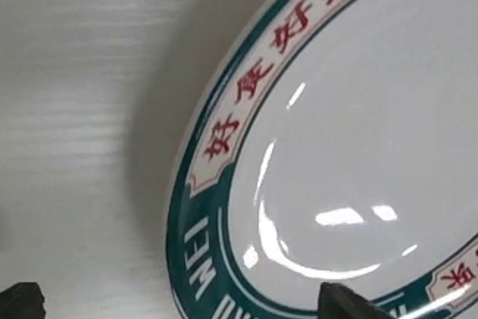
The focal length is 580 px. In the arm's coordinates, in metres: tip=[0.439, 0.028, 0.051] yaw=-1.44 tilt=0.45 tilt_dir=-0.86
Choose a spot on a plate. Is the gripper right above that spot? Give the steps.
Plate: at (421, 106)
Spot straight below the gripper: (143, 234)
Offset right in the picture ≈ 0.089 m
Offset up in the picture ≈ 0.027 m
Picture right, in the arm's axes = (cos(yaw), sin(yaw)) = (cos(-1.44), sin(-1.44)) = (0.130, -0.991)
Picture up, in the arm's axes = (-sin(yaw), cos(yaw)) = (0.991, 0.130)
Move = offset right * picture right + offset up * picture up = 0.089 * (0.130, -0.991) + 0.027 * (0.991, 0.130) = (0.038, -0.085) m
New position = tip + move = (0.439, 0.028) + (0.038, -0.085) = (0.477, -0.057) m
Distance to move = sqrt(0.038^2 + (-0.085)^2) = 0.093 m
Lined up (within 0.02 m)? 0.093 >= 0.02, so no
